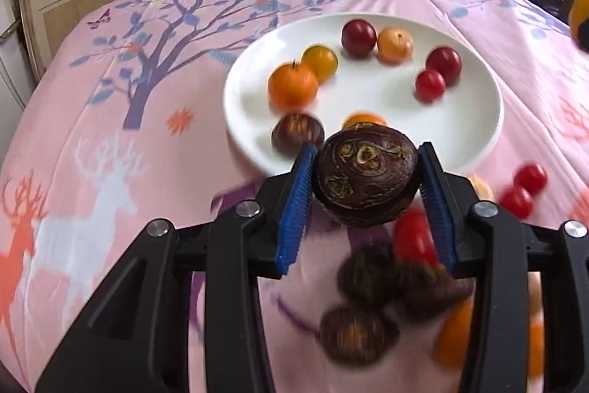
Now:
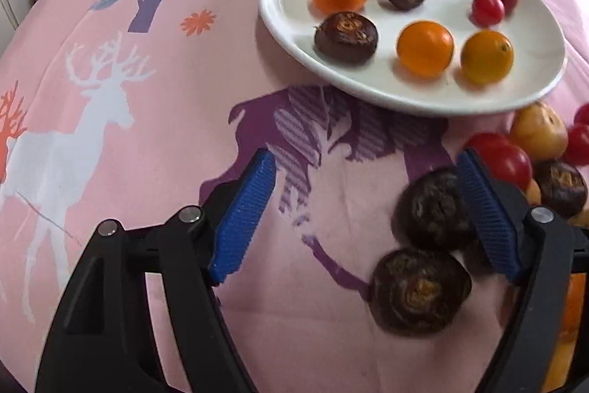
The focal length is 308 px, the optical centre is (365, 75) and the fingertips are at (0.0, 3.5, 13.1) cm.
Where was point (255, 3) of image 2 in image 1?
[221, 106]
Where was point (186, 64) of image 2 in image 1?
[174, 160]
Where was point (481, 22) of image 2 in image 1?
[424, 97]
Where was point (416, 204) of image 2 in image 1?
[349, 271]
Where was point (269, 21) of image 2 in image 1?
[230, 127]
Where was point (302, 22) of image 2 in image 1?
[263, 119]
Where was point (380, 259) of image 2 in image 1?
[325, 312]
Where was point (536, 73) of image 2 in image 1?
[472, 142]
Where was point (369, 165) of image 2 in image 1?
[319, 240]
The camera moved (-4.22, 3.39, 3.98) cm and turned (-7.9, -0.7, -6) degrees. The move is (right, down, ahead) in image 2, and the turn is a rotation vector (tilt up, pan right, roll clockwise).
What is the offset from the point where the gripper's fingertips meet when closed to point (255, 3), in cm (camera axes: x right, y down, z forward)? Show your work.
Match in image 1: (221, 106)
Lens distortion: too large to triangulate
Depth ≈ 25.4 cm
Right of the camera ≈ -9.7 cm
Down from the camera ≈ -6.4 cm
From the fingertips = (right, down, depth) − fingertips = (-9.7, -6.4, 25.4) − (0.0, 3.5, 13.1) = (-9.7, -9.9, 12.3) cm
Between the fingers? no
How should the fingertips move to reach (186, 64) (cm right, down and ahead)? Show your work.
Match in image 1: (174, 160)
Lens distortion: too large to triangulate
Depth ≈ 19.8 cm
Right of the camera ≈ -13.1 cm
Down from the camera ≈ -0.8 cm
From the fingertips = (right, down, depth) − fingertips = (-13.1, -0.8, 19.8) − (0.0, 3.5, 13.1) = (-13.1, -4.3, 6.7) cm
Between the fingers? no
